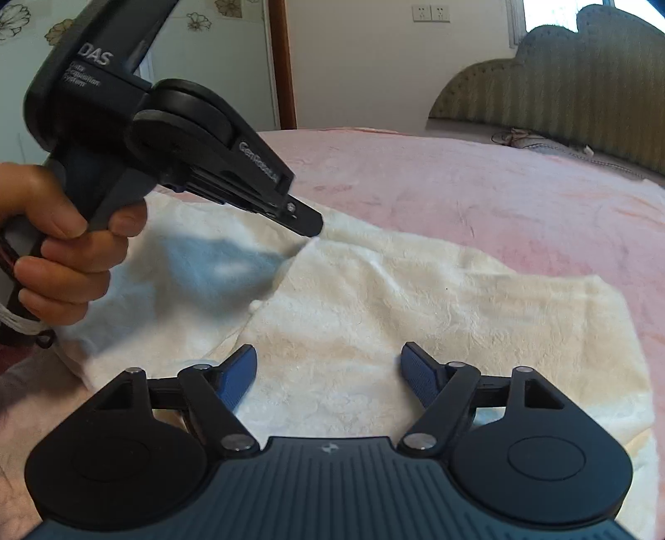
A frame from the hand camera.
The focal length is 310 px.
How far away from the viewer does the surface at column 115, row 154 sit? ~3.7 inches
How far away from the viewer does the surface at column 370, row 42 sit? ~46.4 inches
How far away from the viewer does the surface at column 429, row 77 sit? ~46.3 inches
